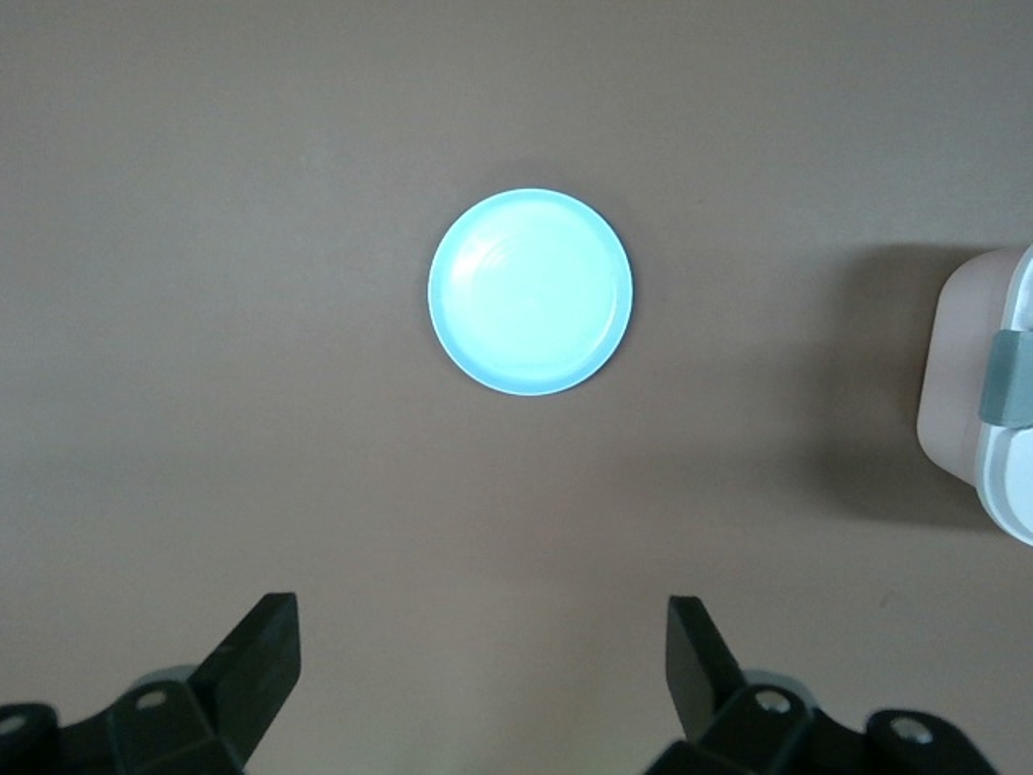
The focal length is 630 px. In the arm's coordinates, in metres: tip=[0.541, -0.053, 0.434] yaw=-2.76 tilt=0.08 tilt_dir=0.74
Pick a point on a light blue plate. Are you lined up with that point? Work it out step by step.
Light blue plate: pixel (528, 289)
Spot straight below the gripper: (546, 405)
Offset right in the image: about -0.014 m
Offset up in the image: about 0.109 m
Image right, in the arm's axes = (cos(yaw), sin(yaw)) = (cos(-2.76), sin(-2.76)) = (-0.928, -0.372)
Image up, in the arm's axes = (-sin(yaw), cos(yaw)) = (0.372, -0.928)
Move = offset right * image right + offset up * image up = -0.014 * (-0.928, -0.372) + 0.109 * (0.372, -0.928) = (0.054, -0.096) m
Goal = tip + move = (0.541, -0.053) + (0.054, -0.096) = (0.595, -0.149) m
Distance to move = sqrt(0.054^2 + (-0.096)^2) = 0.110 m
Lined up (within 0.02 m)? 0.110 >= 0.02, so no
